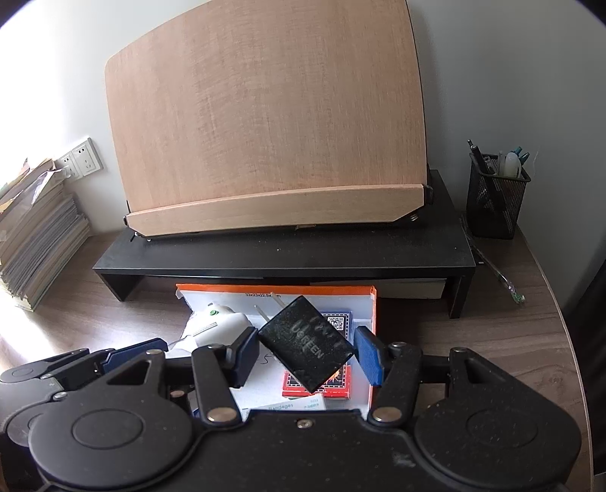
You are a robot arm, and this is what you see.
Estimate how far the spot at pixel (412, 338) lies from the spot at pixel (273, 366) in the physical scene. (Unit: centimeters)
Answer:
They're about 13.9 centimeters apart.
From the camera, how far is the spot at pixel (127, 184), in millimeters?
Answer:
329 millimeters, roughly.
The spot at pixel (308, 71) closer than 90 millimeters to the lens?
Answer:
no
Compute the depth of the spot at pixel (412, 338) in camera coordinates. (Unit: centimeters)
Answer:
25.8 centimeters or so.
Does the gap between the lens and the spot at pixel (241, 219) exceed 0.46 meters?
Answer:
no
